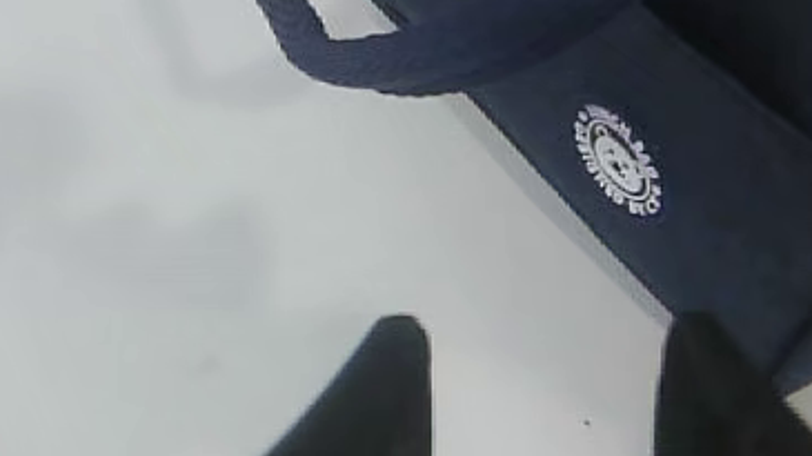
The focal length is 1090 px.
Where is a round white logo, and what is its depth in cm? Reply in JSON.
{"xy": [619, 163], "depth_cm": 28.3}
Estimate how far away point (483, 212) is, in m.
0.351
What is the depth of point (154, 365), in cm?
32.7
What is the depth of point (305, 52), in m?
0.207
